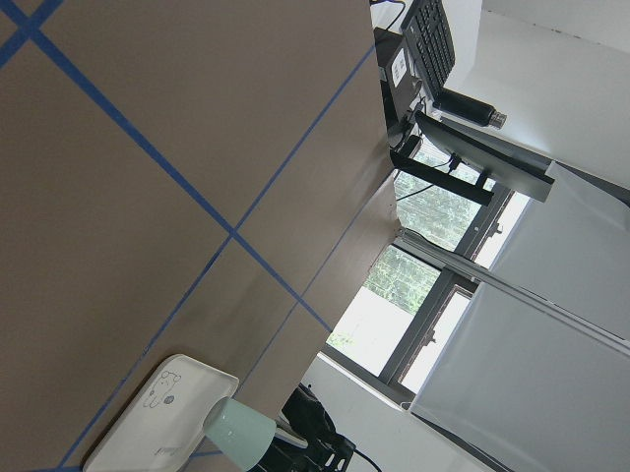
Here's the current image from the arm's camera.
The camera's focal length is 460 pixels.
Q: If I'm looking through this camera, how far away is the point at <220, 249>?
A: approx. 679 millimeters
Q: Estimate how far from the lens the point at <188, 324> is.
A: approx. 704 millimeters
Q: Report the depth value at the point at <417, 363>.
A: approx. 2685 millimeters
